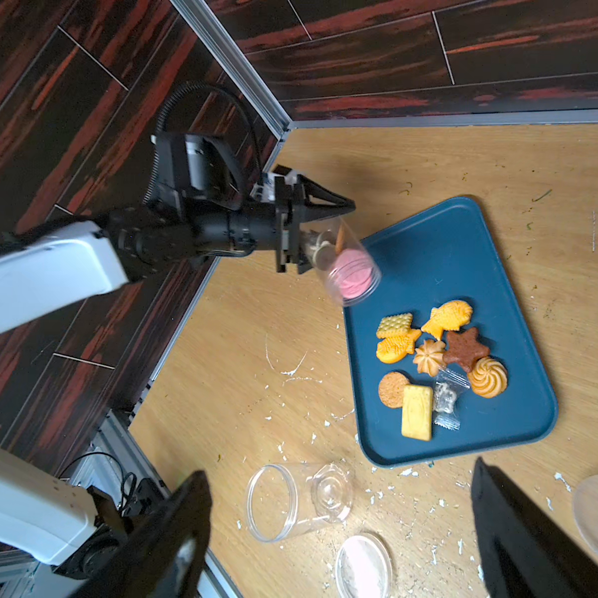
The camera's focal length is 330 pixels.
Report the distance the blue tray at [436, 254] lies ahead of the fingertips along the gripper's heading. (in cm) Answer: Approximately 38.1 cm.
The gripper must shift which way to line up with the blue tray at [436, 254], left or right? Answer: I'd say right.
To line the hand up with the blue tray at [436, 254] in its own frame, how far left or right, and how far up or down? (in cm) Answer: Shift 13.5 cm right and 7.2 cm down.
